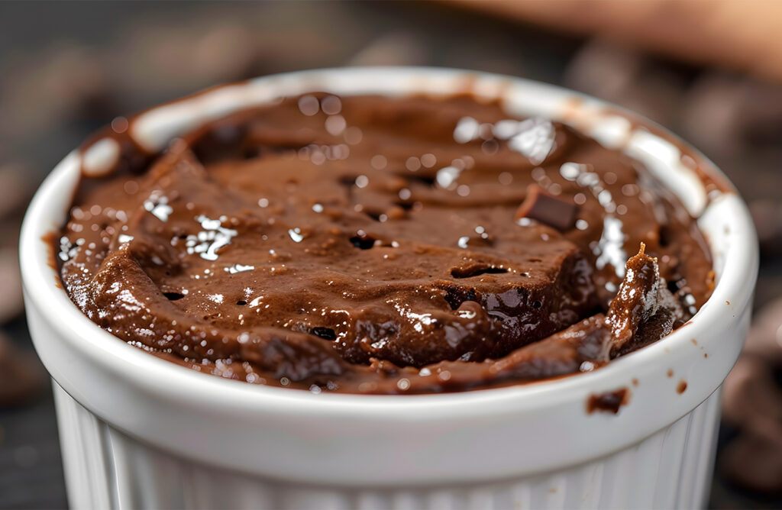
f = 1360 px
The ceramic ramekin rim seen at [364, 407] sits 6 in from the camera.
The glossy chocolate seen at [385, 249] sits 7 in from the camera.
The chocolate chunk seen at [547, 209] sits 7 in from the camera.
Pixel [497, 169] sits 8 in from the camera.
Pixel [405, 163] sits 8 in from the camera.
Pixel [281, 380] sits 6 in from the camera.
